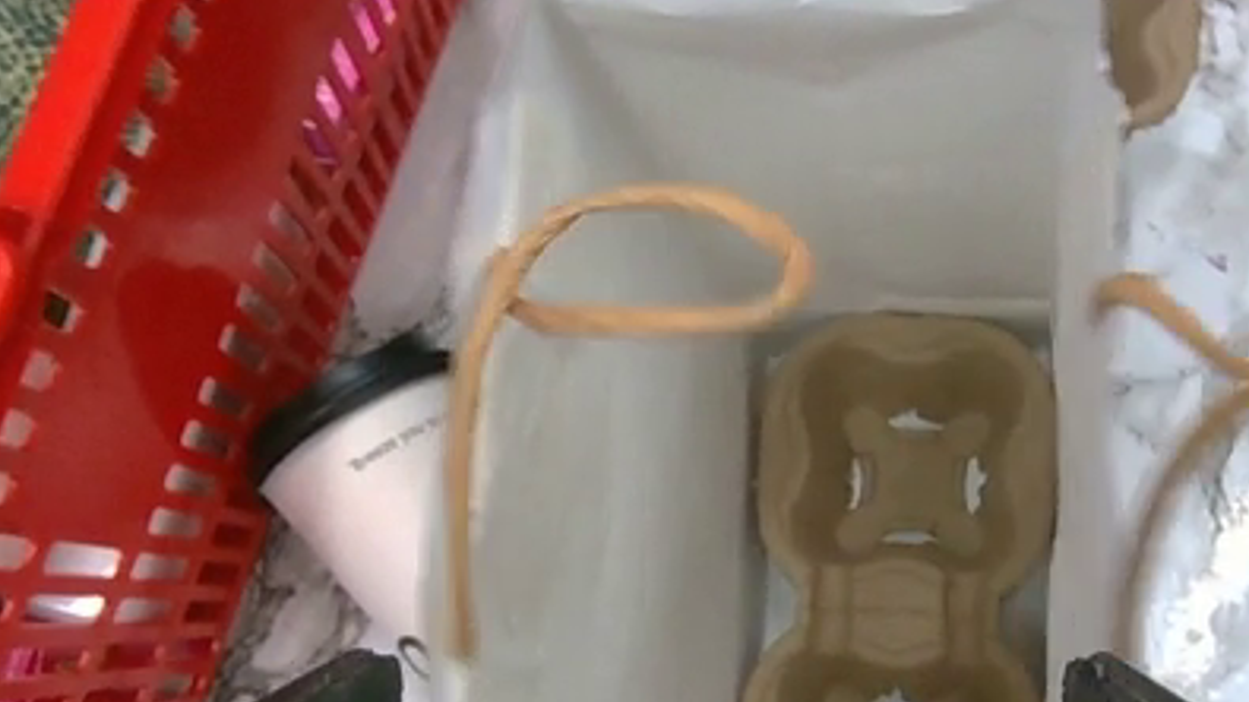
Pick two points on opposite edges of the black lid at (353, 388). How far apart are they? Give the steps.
Real size ≈ 7.1 cm
Edges: (250, 451), (429, 343)
Size in pixels = √((429 - 250)² + (451 - 343)²) = 209 px
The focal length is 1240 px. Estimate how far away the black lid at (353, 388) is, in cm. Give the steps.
Depth = focal length · real size / size in pixels = 1240 · 7.1 / 209 = 42.1 cm
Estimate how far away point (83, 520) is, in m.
0.342
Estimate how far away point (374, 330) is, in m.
0.507
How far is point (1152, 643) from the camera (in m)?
0.483
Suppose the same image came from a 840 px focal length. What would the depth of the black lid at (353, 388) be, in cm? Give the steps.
Depth = focal length · real size / size in pixels = 840 · 7.1 / 209 = 28.5 cm
